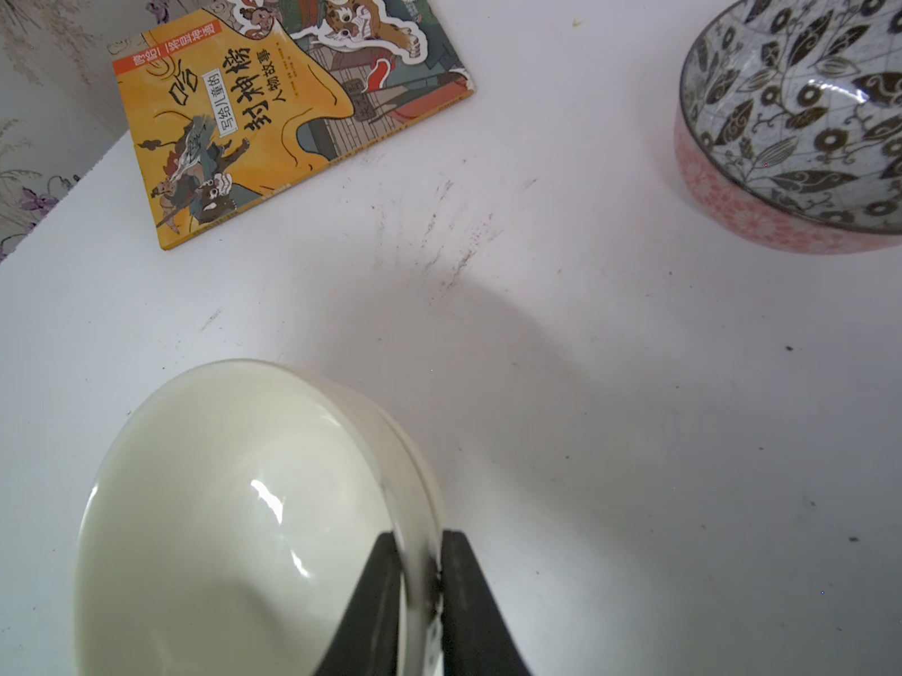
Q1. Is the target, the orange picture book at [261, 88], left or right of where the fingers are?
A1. left

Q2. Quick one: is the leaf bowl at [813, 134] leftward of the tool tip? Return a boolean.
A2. false

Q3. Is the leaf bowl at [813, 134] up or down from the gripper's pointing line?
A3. up

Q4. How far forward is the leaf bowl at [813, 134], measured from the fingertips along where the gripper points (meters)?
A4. 0.144 meters

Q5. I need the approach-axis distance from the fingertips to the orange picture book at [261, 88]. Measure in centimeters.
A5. 25.3 centimeters

